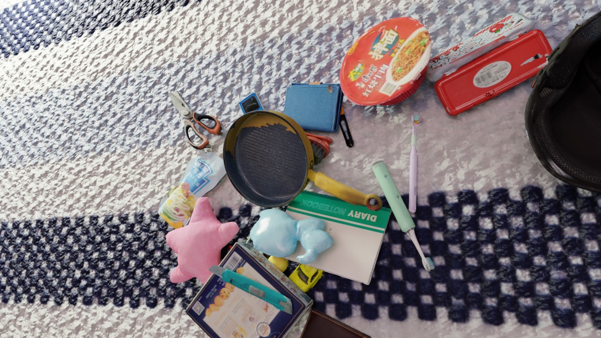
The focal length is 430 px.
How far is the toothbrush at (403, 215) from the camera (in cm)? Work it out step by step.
Edges: (375, 162), (429, 271)
Real size across the view ≈ 22.3 cm
Size in the image = √((429 - 375)² + (271 - 162)²) = 122 px
Depth = focal length · real size / size in the image = 430 · 22.3 / 122 = 78.6 cm
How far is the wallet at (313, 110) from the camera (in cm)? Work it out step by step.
Edges: (284, 107), (341, 106)
Real size across the view ≈ 12.2 cm
Size in the image = √((341 - 284)² + (107 - 106)²) = 57 px
Depth = focal length · real size / size in the image = 430 · 12.2 / 57 = 92.0 cm
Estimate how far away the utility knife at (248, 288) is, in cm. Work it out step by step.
Edges: (211, 266), (292, 308)
Real size across the view ≈ 16.8 cm
Size in the image = √((292 - 211)² + (308 - 266)²) = 91 px
Depth = focal length · real size / size in the image = 430 · 16.8 / 91 = 79.4 cm
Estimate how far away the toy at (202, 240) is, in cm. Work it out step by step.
Edges: (229, 222), (174, 283)
Real size across the view ≈ 17.5 cm
Size in the image = √((229 - 174)² + (283 - 222)²) = 82 px
Depth = focal length · real size / size in the image = 430 · 17.5 / 82 = 91.8 cm
